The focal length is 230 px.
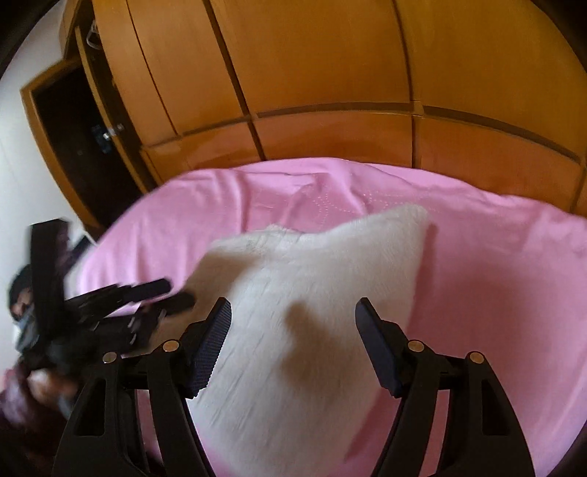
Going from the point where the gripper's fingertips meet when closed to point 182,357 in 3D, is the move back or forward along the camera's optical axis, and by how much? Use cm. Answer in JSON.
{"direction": "back", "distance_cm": 5.8}

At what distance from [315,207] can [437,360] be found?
12.98 inches

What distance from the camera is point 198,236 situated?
406 mm

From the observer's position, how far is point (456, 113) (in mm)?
257

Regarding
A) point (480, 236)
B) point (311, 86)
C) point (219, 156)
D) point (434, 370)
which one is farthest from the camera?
point (219, 156)

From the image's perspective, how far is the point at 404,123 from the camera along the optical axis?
33.2 cm

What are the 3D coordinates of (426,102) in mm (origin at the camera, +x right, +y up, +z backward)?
(224, 242, -279)

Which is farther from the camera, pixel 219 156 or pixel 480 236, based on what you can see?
pixel 219 156

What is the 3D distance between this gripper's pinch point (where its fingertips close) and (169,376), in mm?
83

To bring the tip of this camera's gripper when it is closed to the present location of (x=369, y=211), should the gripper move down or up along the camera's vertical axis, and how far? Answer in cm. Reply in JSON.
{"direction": "up", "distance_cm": 9.0}

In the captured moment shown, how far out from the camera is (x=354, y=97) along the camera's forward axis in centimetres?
34.5

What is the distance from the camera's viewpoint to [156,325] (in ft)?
0.517

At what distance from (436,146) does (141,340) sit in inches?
19.30

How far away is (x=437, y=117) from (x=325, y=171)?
0.243m

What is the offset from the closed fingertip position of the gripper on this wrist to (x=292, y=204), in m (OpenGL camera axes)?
(-0.003, 0.109, -0.264)

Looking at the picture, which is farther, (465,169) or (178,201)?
(178,201)

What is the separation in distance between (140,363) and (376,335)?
0.099 meters

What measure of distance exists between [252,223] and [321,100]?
28.1cm

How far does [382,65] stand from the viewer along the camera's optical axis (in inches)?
10.64

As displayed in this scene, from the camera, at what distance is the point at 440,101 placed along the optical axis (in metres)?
0.261

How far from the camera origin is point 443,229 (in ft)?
0.894

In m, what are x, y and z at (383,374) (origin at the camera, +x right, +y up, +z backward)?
(0.035, -0.050, -0.074)

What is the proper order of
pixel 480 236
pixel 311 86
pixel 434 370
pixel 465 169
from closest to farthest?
pixel 434 370 < pixel 480 236 < pixel 465 169 < pixel 311 86

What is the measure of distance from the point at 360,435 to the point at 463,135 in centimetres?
44.9

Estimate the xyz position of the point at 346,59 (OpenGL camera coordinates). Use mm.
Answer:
(93, 328, -293)

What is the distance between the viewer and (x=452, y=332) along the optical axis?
18.1 cm

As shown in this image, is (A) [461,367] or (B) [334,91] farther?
(B) [334,91]
